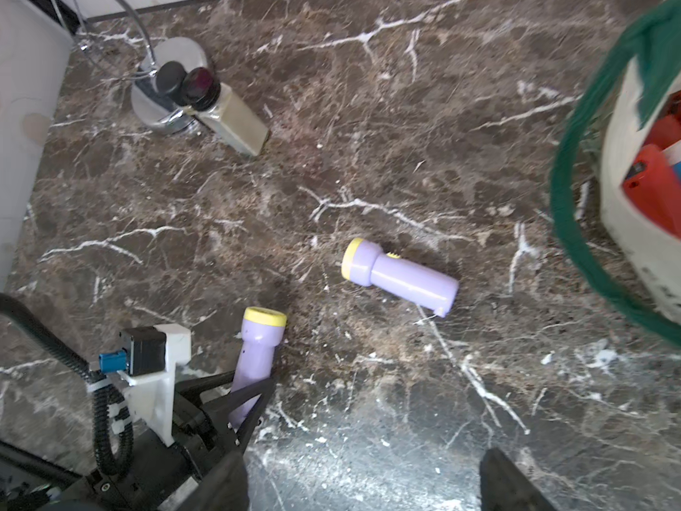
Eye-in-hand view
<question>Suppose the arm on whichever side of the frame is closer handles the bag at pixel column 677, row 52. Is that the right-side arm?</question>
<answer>yes</answer>
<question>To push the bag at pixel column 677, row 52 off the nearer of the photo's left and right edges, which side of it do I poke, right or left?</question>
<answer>left</answer>
